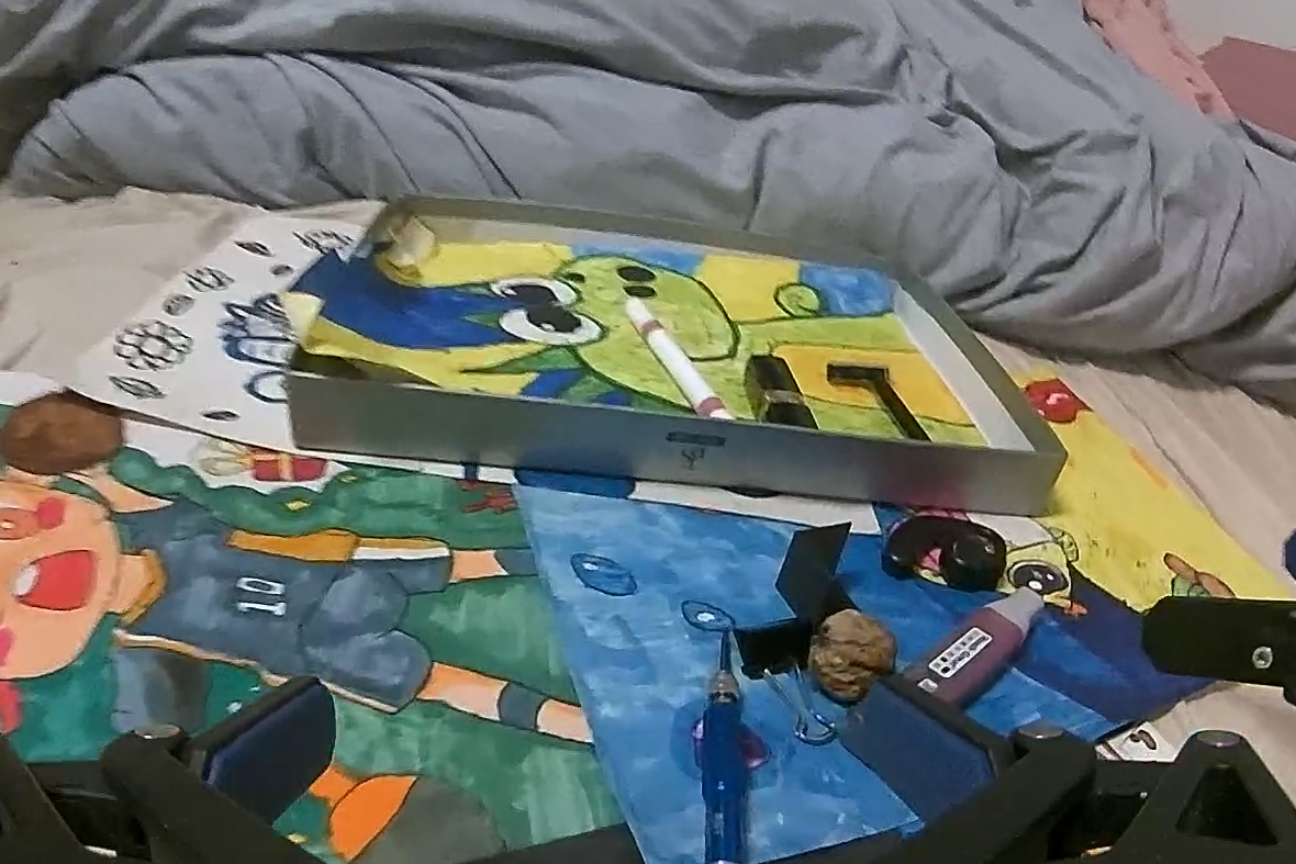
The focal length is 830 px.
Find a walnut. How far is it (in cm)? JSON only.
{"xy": [855, 648], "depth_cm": 25.0}
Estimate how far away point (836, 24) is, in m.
0.556
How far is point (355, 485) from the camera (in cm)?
31.4
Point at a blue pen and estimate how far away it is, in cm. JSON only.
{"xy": [721, 732], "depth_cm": 23.3}
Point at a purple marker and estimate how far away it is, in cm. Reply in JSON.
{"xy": [976, 652], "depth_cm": 25.8}
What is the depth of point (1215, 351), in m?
0.555
